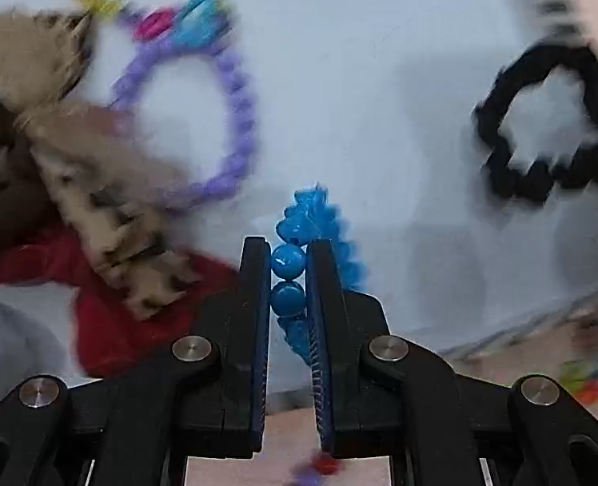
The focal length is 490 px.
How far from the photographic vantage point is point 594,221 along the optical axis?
19.7 centimetres

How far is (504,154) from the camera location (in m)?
0.176

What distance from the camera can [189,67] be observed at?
0.186m

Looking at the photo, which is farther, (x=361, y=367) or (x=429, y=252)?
(x=429, y=252)

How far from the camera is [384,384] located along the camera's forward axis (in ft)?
0.258

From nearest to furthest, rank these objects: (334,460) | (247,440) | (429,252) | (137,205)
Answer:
(247,440) < (137,205) < (334,460) < (429,252)

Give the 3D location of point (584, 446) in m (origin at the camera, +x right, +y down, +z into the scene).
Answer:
(0.041, 0.032, 0.059)

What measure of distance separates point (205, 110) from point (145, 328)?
3.43 inches

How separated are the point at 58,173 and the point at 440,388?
0.394 ft

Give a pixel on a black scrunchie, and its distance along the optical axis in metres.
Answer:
(543,128), 0.211 metres

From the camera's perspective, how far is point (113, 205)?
0.449 ft

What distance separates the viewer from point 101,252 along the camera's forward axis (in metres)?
0.129

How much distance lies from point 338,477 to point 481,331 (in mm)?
82

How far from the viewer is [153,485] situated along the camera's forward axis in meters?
0.054

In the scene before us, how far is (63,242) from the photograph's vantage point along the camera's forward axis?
0.148m

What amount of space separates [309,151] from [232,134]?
3.1cm

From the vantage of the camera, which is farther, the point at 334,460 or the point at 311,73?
the point at 311,73

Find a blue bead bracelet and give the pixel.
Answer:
[289,262]

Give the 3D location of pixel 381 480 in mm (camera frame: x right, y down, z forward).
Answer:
(32, 96, 179)
